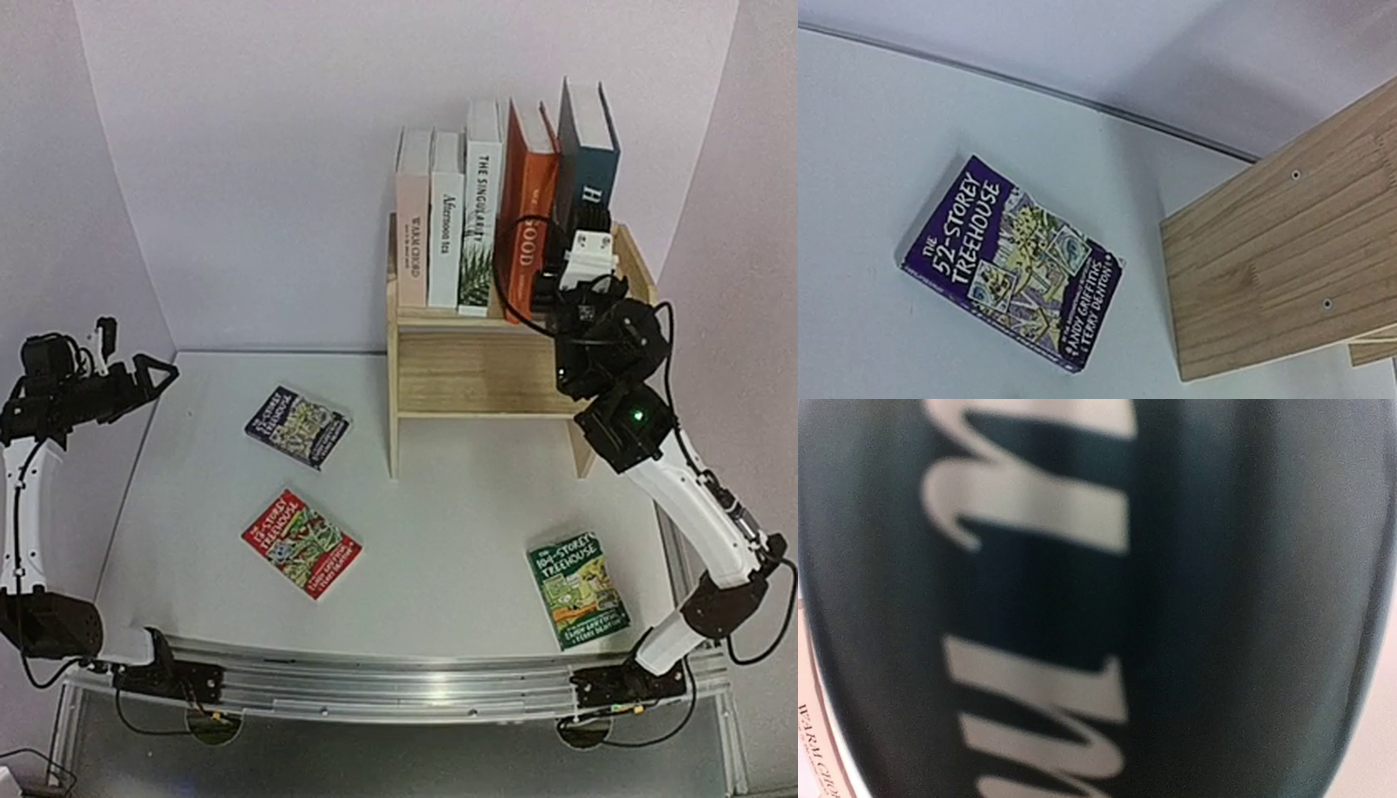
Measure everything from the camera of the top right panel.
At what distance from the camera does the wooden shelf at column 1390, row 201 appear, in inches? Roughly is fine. 16 inches
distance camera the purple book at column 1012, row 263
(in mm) 483 millimetres
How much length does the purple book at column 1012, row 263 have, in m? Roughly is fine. 0.20 metres
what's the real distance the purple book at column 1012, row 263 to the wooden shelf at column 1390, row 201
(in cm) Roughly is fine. 34 centimetres
